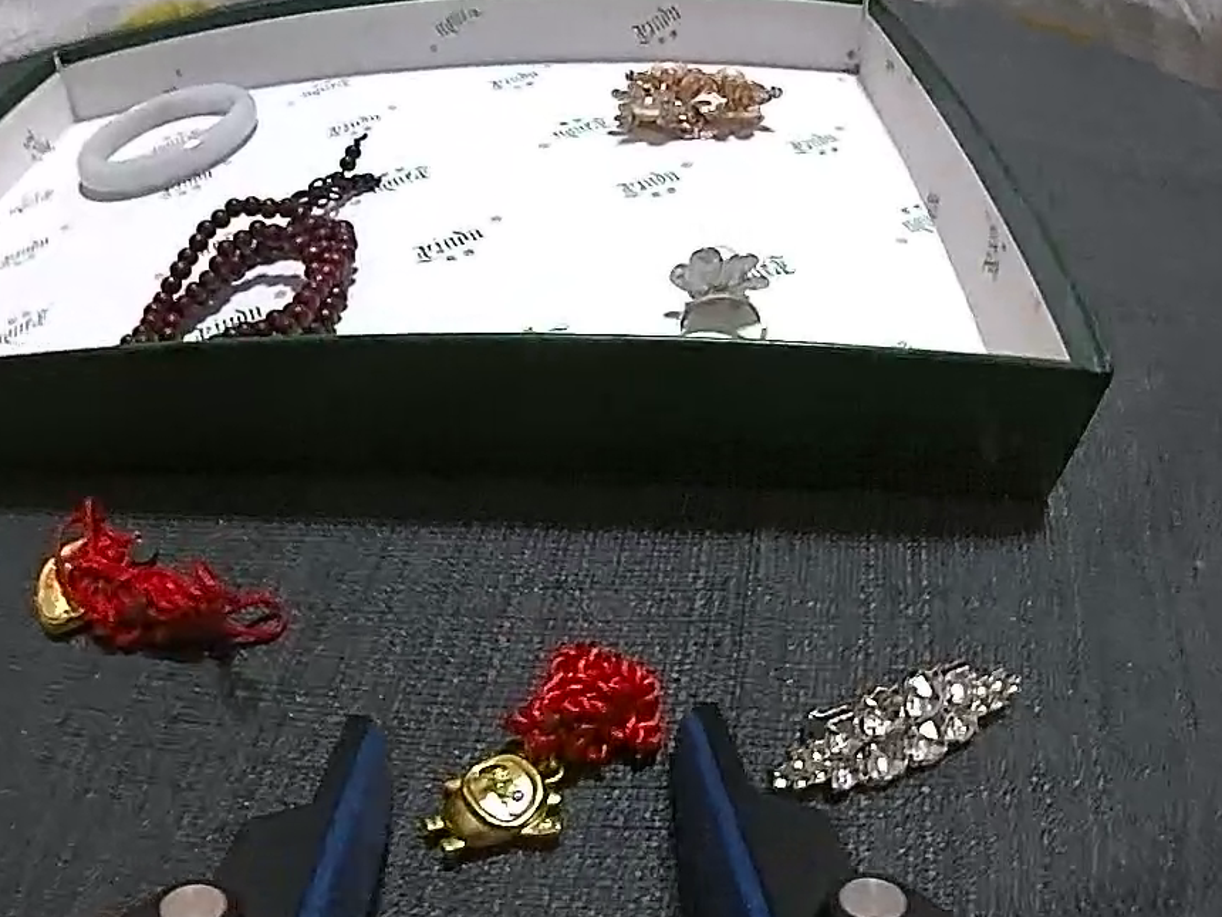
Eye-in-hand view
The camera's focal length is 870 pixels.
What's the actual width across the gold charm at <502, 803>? 1.8 centimetres
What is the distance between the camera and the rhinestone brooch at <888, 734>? 12.1 centimetres
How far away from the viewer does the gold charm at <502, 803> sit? 11.9 centimetres
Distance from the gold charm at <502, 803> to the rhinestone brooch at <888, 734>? 5.8 centimetres
